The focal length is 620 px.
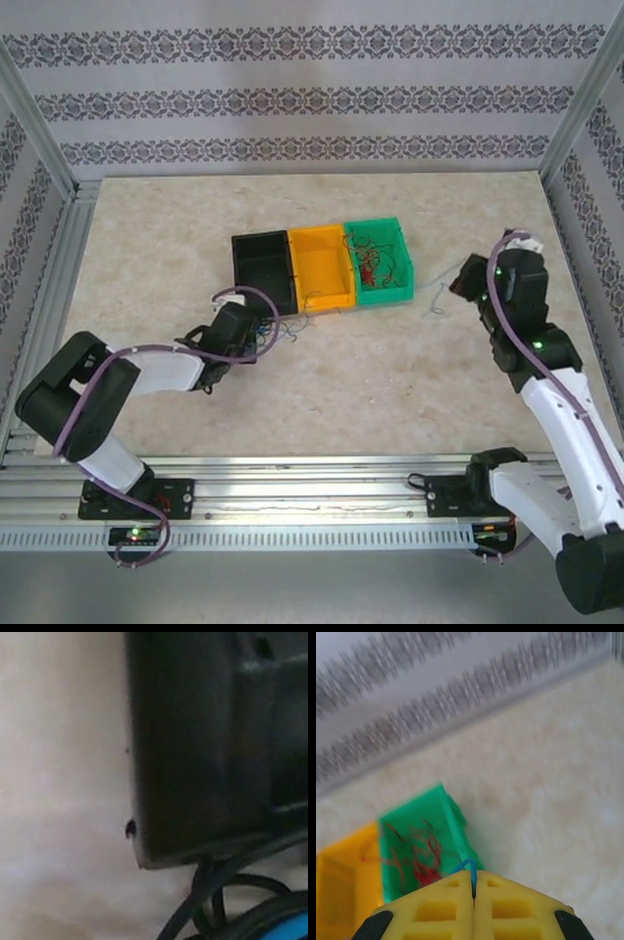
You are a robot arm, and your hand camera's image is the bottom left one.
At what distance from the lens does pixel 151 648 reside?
0.057 m

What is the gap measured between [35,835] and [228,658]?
0.175 ft

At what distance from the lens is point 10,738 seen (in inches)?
4.17

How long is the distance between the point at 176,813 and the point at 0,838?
43 millimetres

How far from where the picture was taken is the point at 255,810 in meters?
0.071

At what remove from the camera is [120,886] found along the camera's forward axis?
100mm

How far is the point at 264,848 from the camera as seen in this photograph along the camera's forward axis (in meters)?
0.075

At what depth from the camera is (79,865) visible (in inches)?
3.96

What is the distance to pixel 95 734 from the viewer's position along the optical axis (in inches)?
4.24

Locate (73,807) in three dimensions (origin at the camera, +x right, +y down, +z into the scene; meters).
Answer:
(-0.014, 0.004, 0.103)

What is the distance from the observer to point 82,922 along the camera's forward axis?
98mm

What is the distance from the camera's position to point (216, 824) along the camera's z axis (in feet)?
0.231

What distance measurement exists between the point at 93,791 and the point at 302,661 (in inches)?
1.92

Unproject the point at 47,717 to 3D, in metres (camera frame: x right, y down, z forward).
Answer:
(-0.019, -0.012, 0.108)

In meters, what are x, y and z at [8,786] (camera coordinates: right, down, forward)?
(-0.025, 0.000, 0.103)
